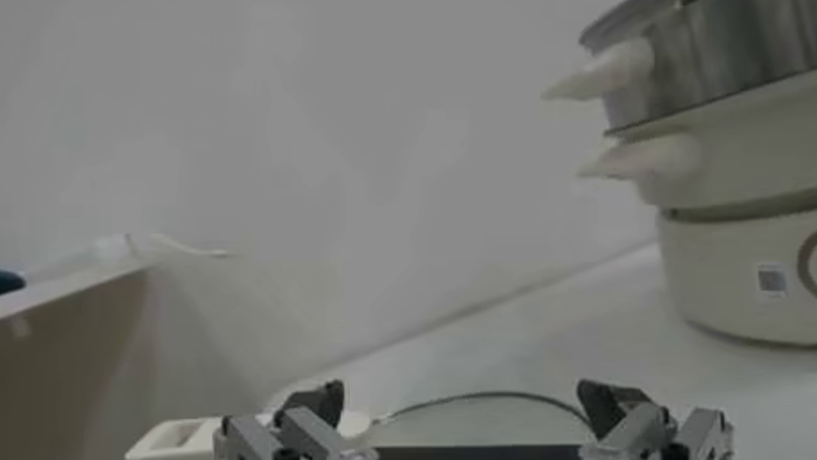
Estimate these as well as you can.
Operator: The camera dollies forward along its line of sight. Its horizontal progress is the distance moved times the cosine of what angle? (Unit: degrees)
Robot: 5°.
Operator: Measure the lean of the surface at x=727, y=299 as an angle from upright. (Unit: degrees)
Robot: 0°.
